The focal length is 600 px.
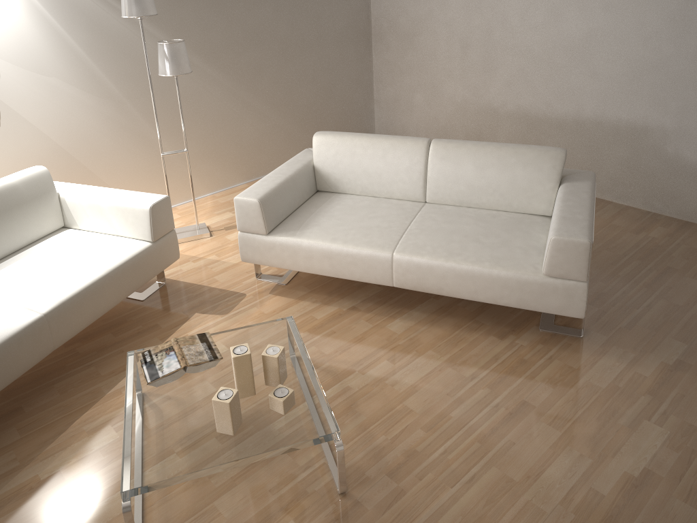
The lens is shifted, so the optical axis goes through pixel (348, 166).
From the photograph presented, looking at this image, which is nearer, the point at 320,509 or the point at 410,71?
the point at 320,509

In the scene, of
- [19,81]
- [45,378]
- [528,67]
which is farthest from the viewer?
[528,67]

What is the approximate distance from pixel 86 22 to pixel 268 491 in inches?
120

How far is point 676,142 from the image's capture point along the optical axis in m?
3.83

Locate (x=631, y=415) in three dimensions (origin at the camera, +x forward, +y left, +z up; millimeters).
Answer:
(2336, -1111, -975)

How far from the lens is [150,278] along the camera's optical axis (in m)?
3.12

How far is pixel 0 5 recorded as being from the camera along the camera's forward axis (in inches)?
137

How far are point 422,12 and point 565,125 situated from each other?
156 cm

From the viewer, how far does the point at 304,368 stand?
231 centimetres

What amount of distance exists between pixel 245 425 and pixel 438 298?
1.43 m

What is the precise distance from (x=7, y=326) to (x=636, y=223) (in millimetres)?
3621

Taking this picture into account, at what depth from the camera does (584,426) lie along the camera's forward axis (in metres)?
2.29

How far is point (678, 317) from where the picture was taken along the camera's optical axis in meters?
2.92

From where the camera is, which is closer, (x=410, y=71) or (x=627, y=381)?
(x=627, y=381)

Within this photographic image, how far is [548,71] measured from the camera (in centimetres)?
436

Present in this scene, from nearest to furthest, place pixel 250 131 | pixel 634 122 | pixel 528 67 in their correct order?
pixel 634 122, pixel 528 67, pixel 250 131

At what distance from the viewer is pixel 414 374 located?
262cm

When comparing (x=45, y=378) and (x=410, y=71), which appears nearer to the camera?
(x=45, y=378)

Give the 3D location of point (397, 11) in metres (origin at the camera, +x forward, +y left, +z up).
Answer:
(5.28, -0.44, 1.37)

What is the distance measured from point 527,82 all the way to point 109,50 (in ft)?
9.84

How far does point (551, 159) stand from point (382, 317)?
1199 millimetres

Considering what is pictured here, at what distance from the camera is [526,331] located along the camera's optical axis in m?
2.87

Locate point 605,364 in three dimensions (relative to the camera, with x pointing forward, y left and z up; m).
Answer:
(2.62, -1.13, -0.87)
